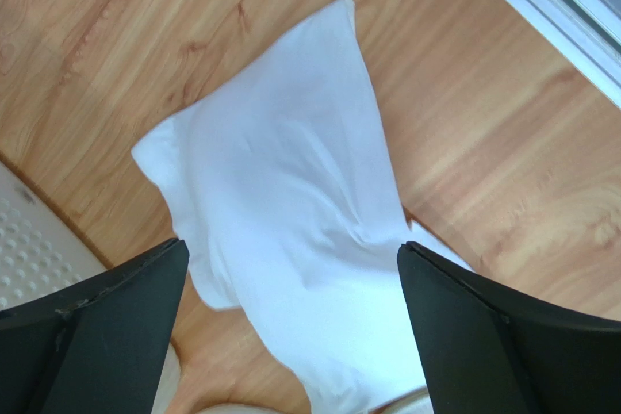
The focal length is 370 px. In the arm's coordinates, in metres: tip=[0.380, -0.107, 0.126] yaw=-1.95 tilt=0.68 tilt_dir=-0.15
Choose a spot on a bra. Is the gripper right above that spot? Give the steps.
Bra: at (292, 215)
Spot straight below the gripper: (318, 199)
Gap right in the image ≈ -0.018 m
Gap up in the image ≈ -0.011 m
Image right, in the arm's axes = (cos(yaw), sin(yaw)) = (cos(-1.95), sin(-1.95)) = (-0.370, -0.929)
Image up, in the arm's axes = (-sin(yaw), cos(yaw)) = (0.929, -0.370)
Move = gap right × image right + gap up × image up = -0.018 × (-0.370, -0.929) + (-0.011) × (0.929, -0.370) = (-0.004, 0.021) m
Target = tip + move = (0.380, -0.107) + (-0.004, 0.021) = (0.376, -0.086) m
Length of the move = √((-0.004)² + 0.021²) = 0.021 m
Lined up (within 0.02 m)? 0.021 ≥ 0.02, so no
